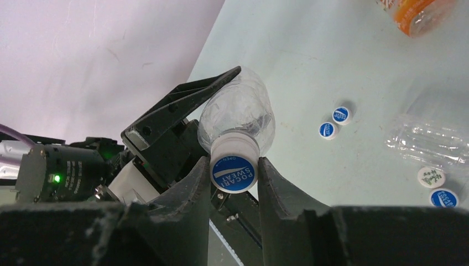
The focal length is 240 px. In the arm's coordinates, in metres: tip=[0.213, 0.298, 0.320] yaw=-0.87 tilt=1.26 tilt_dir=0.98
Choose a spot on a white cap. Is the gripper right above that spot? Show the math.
White cap: at (235, 153)
Going straight down, the gripper lands at: (367, 183)
Error right in the image ~ 0.013 m (measured in the arm's xy plane; from this camera angle, the point appears left of the landing spot)
Error up in the image ~ 0.000 m
Image right, in the arm's axes = (cos(yaw), sin(yaw)) = (cos(-0.87), sin(-0.87)) = (0.645, -0.764)
Image up, in the arm's axes = (-sin(yaw), cos(yaw)) = (0.764, 0.645)
Move = error right * image right + error up * image up = 0.013 * (0.645, -0.764) + 0.000 * (0.764, 0.645) = (0.008, -0.010) m
Goal = tip + move = (0.213, 0.298) + (0.008, -0.010) = (0.221, 0.288) m
Distance to move = sqrt(0.008**2 + (-0.010)**2) = 0.013 m
Lined up (within 0.02 m)? 0.013 < 0.02, so yes
